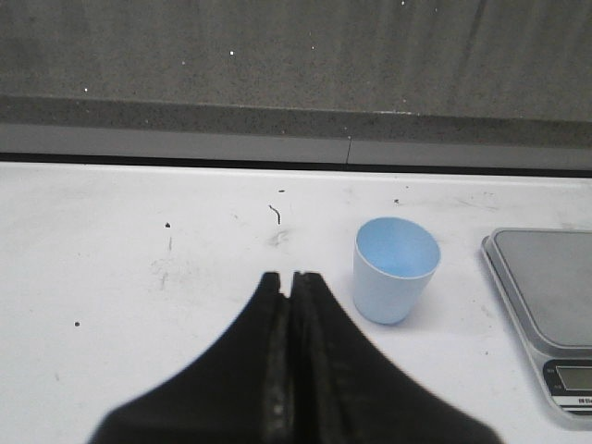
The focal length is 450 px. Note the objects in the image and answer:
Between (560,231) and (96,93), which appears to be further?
(96,93)

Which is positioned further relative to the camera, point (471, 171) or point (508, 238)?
point (471, 171)

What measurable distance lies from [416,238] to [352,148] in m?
0.202

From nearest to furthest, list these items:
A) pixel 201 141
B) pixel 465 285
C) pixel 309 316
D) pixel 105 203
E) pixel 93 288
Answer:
pixel 309 316 < pixel 93 288 < pixel 465 285 < pixel 105 203 < pixel 201 141

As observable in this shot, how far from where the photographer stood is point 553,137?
583mm

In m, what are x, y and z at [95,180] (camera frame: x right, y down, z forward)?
(-0.250, -0.026, 0.568)

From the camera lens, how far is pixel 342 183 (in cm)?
59.4

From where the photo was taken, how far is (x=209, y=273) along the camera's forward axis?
46.8 centimetres

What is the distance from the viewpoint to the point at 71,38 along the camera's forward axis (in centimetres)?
65.6

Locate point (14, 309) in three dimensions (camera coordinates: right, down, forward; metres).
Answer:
(-0.260, 0.099, 0.421)

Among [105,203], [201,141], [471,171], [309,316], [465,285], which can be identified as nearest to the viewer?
[309,316]

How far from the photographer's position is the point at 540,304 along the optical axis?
1.368 ft

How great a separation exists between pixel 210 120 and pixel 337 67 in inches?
8.08

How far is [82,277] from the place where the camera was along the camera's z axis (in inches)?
17.87

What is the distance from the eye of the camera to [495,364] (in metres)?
0.409

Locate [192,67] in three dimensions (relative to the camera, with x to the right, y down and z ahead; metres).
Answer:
(-0.140, -0.181, 0.614)

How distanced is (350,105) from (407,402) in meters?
0.517

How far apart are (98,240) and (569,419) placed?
0.472 m

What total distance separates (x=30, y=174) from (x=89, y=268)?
0.624ft

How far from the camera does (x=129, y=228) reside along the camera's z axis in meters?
0.508

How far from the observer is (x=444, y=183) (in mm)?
608

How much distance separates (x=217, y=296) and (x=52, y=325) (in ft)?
0.484

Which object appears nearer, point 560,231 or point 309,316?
point 309,316
